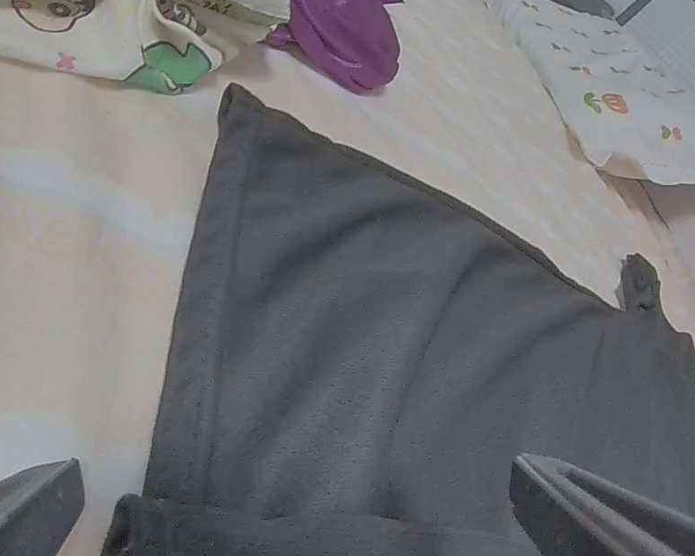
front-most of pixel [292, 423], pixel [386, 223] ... Pixel [292, 423].
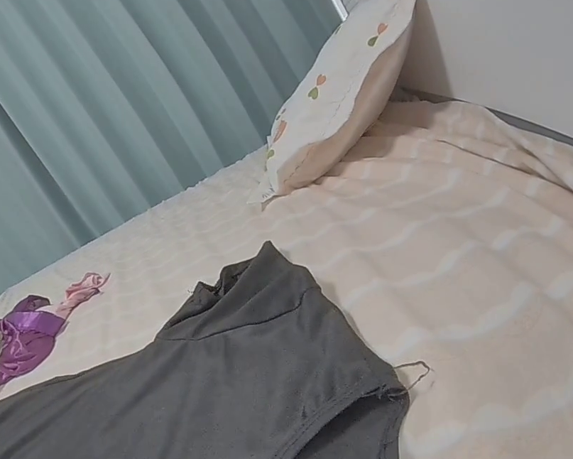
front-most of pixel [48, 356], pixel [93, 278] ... Pixel [48, 356].
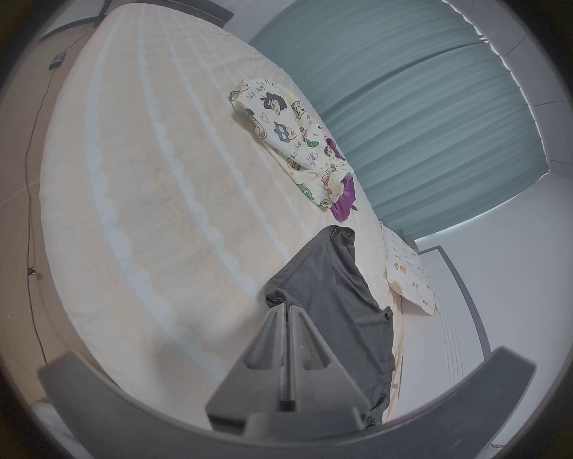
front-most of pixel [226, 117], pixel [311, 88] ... Pixel [226, 117].
